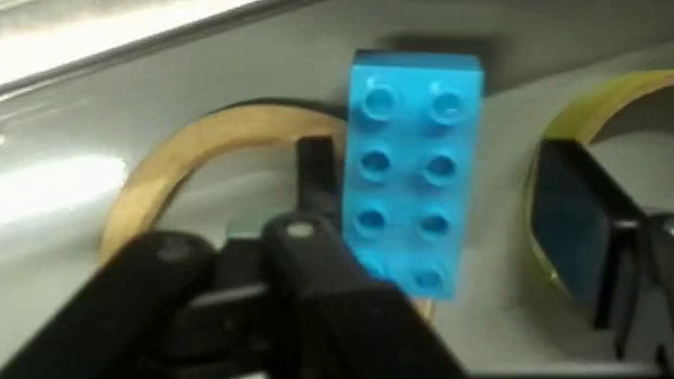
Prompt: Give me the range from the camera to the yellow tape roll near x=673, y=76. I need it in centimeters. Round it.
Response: 22 centimeters

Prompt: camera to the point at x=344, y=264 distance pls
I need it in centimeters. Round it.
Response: 11 centimeters

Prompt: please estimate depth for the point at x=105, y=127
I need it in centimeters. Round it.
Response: 23 centimeters

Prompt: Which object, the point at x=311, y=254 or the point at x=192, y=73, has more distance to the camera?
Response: The point at x=192, y=73

